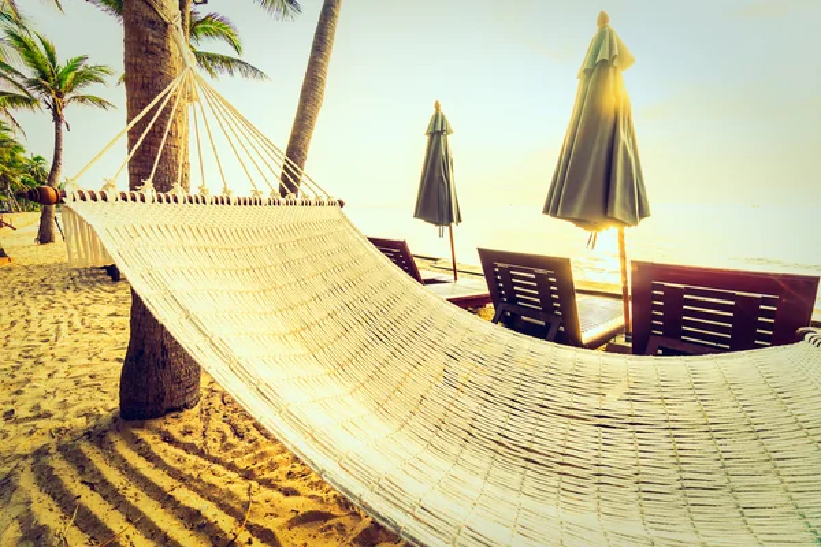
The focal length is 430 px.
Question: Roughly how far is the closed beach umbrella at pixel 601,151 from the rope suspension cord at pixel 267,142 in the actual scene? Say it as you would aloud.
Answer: Six feet.

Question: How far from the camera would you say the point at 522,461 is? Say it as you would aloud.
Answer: Four feet.

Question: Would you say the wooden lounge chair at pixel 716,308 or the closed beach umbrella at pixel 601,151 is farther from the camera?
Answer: The closed beach umbrella.

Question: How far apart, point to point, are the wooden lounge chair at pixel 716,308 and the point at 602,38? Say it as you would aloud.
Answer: Five feet.

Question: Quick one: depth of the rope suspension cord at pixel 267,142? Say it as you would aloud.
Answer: Six feet.

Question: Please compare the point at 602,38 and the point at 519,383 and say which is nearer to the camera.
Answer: The point at 519,383.

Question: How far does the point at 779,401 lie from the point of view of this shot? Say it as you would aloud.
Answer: Four feet.

